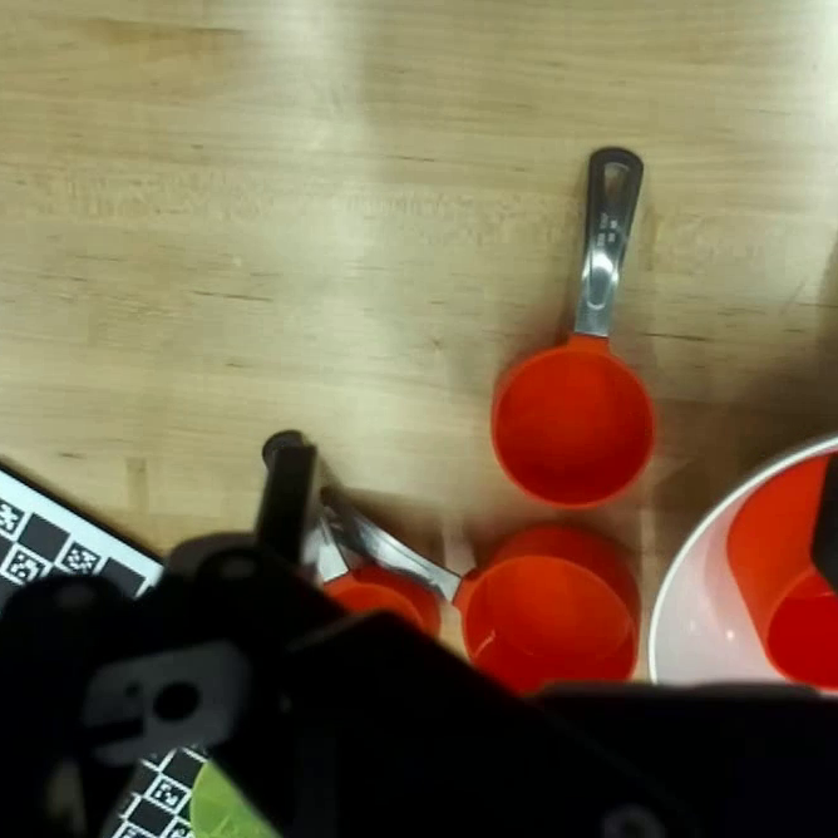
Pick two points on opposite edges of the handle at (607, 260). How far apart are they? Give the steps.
Real size ≈ 7.1 cm
Edge pixels: (600, 337), (618, 148)
Size in the image = √((618 − 600)² + (337 − 148)²) = 190 px
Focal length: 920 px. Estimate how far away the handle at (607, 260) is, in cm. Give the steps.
Depth = focal length × real size / size in the image = 920 × 7.1 / 190 = 34.4 cm
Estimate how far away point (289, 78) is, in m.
0.349
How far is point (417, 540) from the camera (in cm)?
41.5
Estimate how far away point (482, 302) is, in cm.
37.2
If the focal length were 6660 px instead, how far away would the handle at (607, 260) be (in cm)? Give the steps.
Depth = focal length × real size / size in the image = 6660 × 7.1 / 190 = 248.9 cm
